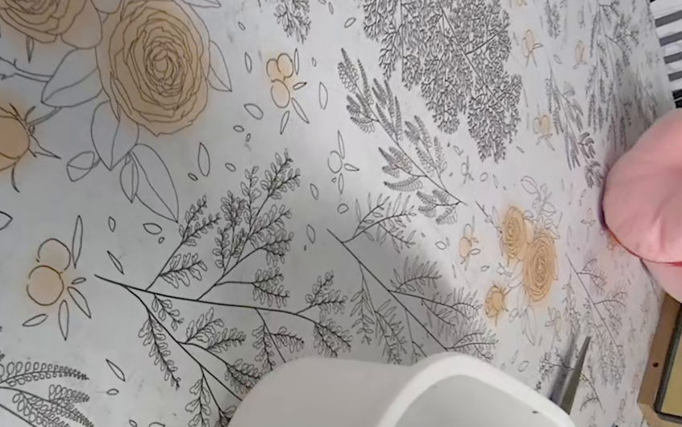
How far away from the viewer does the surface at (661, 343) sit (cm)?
The camera is 54.9 cm from the surface at (661, 343).
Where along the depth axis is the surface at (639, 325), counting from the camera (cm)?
Roughly 52.1 cm.
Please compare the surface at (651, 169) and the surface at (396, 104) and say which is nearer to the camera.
The surface at (396, 104) is closer to the camera.
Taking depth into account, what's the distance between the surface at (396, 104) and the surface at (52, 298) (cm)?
The distance is about 17.0 cm.
